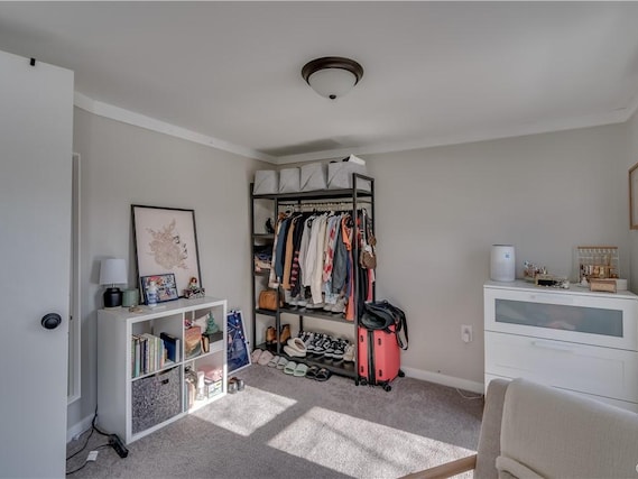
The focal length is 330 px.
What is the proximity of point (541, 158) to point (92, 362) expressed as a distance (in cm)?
370

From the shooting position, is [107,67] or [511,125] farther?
[511,125]

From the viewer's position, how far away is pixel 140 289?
250 centimetres

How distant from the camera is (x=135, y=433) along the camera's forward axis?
2.13m

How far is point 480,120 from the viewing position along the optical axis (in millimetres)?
2578

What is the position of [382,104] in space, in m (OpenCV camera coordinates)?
(0.45, -0.94, 2.28)

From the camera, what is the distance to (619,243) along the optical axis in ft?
7.79

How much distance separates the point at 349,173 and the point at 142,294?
1.98m

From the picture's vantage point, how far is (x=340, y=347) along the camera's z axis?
11.0 feet

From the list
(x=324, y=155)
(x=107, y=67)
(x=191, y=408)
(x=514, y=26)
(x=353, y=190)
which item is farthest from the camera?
(x=324, y=155)

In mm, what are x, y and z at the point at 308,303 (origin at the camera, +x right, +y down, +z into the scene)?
(-103, 659, 3372)

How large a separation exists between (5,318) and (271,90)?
5.87ft

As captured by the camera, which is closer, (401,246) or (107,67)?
(107,67)

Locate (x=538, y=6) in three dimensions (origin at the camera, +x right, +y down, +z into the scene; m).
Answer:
(0.86, -0.92, 1.28)

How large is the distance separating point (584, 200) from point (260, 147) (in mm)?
2903

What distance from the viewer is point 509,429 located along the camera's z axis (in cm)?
107

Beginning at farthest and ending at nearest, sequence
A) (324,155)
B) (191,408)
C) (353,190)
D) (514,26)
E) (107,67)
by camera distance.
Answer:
(324,155) → (353,190) → (191,408) → (107,67) → (514,26)

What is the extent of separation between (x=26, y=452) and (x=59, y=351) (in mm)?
458

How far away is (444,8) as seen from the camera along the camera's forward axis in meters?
1.30

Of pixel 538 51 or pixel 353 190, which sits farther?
pixel 353 190

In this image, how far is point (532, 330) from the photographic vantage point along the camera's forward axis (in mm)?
2247

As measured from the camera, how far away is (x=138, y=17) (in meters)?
1.36

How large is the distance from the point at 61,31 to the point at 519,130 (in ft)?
10.0
